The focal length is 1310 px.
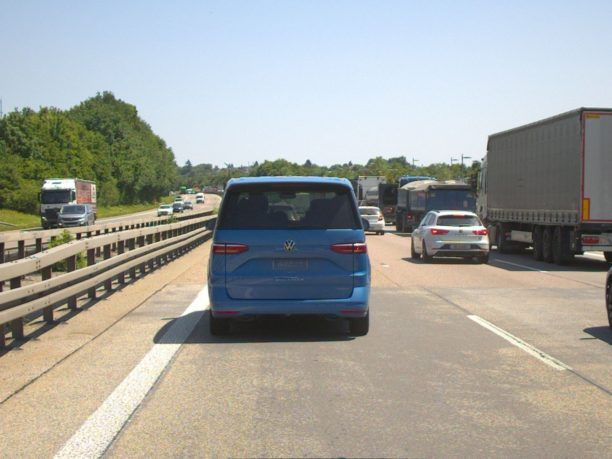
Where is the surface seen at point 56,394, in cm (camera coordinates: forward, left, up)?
(1084, 206, -135)

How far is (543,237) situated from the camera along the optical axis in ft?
125

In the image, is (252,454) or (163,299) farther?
(163,299)

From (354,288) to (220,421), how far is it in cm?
525

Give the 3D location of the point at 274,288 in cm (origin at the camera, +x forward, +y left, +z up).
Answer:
(1437, 34, -64)

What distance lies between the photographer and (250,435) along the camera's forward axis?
875 centimetres

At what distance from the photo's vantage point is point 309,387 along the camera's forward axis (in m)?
11.0

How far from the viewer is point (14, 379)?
11834 millimetres

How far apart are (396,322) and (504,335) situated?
82.0 inches

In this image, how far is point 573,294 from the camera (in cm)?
2244

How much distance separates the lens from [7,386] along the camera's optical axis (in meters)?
11.5

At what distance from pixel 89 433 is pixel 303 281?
5.73m

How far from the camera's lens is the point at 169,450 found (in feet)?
26.7

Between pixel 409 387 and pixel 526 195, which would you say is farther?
pixel 526 195

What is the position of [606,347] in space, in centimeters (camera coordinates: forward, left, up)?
(1419, -326, -127)

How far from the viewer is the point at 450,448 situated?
27.0ft

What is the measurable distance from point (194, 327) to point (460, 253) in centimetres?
1890

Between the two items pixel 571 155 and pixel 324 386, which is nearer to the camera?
pixel 324 386

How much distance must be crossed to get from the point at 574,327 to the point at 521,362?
3660 mm

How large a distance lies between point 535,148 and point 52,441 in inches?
1243

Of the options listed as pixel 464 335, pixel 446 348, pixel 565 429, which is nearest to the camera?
pixel 565 429

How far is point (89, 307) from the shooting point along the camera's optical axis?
1925cm

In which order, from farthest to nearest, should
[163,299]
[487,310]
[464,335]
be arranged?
[163,299] → [487,310] → [464,335]
